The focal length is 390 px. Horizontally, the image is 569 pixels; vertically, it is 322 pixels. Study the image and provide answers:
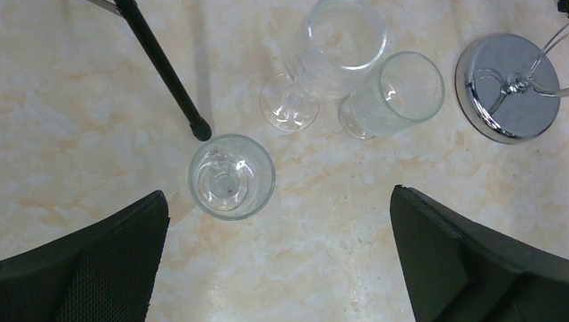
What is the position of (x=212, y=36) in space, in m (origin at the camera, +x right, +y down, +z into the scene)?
(-0.081, -0.141, 0.432)

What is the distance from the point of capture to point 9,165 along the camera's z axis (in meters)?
0.370

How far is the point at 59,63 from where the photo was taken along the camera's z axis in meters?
0.392

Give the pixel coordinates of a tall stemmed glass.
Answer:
[334, 36]

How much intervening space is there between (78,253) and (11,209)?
35.2cm

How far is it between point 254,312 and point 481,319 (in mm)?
346

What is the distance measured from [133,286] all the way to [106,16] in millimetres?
383

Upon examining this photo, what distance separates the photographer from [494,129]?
476mm

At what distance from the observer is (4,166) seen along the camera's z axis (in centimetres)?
36.9

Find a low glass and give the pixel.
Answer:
[231,176]

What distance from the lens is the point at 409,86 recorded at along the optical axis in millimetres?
349

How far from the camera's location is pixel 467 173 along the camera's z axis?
476mm

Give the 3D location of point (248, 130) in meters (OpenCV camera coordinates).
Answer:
(-0.039, -0.034, 0.425)

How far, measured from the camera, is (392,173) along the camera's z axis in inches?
17.91

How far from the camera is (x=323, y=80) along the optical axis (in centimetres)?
28.5

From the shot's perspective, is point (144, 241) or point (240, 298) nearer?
point (144, 241)

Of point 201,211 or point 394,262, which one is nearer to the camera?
point 201,211

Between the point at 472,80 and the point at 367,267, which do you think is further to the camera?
the point at 472,80

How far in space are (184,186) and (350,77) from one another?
217mm
